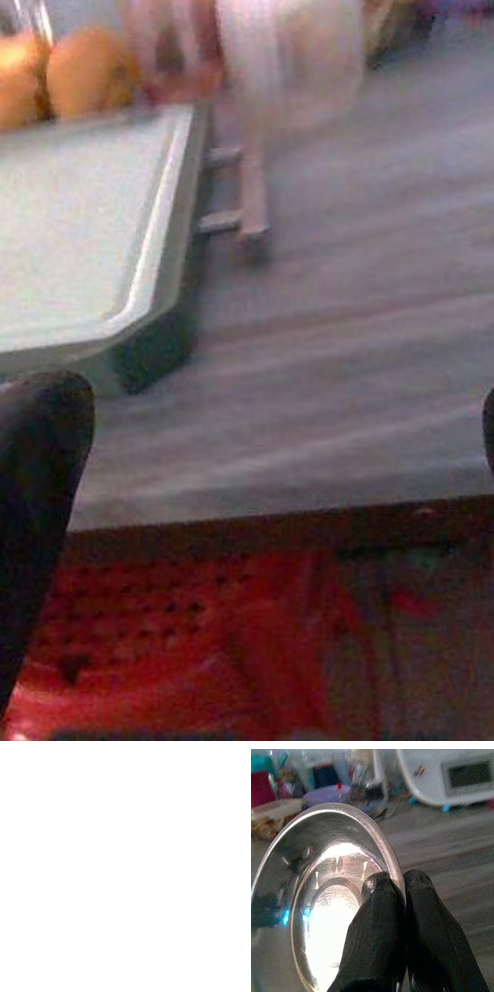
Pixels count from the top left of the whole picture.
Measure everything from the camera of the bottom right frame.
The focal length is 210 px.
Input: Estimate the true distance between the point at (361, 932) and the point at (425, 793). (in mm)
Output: Roughly 450 mm.
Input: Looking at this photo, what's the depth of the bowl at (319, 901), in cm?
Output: Roughly 15.8 cm.
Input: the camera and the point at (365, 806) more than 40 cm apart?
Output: Yes.
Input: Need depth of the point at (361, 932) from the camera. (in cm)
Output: Roughly 6.3 cm.
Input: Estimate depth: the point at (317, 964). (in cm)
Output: Roughly 15.0 cm.
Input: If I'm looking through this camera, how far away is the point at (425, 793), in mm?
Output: Roughly 452 mm.
